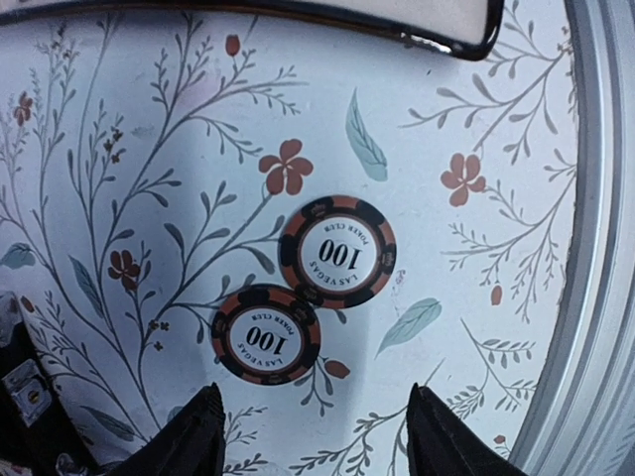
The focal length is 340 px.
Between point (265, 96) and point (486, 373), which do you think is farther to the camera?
point (486, 373)

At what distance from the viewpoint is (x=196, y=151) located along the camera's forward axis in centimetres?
11.0

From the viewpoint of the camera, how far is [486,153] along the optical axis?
0.364ft

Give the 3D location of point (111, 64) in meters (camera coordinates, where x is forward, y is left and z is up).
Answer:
(0.102, 0.078, 0.064)

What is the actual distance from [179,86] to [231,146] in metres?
0.030

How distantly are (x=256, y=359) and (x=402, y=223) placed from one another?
0.075 m

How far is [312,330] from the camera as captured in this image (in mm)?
122

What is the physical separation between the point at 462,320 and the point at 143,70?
15.5cm

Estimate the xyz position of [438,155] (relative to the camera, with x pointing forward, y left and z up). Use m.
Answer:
(0.111, -0.043, 0.027)

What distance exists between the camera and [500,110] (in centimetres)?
10.8

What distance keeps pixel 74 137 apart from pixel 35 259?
0.059 metres

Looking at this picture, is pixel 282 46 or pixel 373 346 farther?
pixel 373 346

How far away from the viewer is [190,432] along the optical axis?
0.223 ft

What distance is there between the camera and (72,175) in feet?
0.359

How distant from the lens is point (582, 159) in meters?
0.111

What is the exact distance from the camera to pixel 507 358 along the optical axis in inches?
5.00

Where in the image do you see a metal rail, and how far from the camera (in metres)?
[595,249], 0.117 metres
